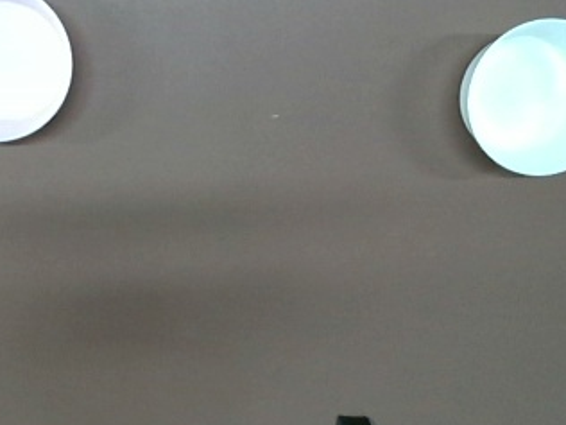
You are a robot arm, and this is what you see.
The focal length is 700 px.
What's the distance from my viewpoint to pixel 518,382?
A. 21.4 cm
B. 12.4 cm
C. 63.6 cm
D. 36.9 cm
C
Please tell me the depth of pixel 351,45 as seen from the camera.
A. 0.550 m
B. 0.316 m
A
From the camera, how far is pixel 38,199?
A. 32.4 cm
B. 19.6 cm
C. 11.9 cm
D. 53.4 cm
D
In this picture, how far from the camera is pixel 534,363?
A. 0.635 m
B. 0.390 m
A
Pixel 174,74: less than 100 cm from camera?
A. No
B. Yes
B
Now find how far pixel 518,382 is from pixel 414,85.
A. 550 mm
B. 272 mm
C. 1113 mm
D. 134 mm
B
